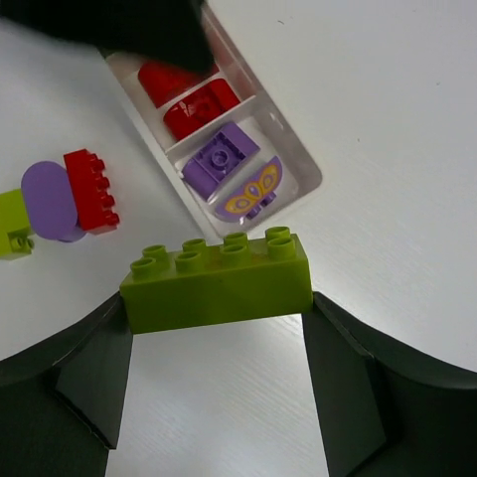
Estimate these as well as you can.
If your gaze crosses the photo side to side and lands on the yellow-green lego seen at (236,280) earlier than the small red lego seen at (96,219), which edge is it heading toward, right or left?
Left

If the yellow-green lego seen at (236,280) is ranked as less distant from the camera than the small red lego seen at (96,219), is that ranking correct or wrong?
Correct

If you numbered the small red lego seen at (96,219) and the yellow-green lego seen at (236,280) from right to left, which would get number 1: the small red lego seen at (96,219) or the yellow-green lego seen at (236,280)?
The yellow-green lego

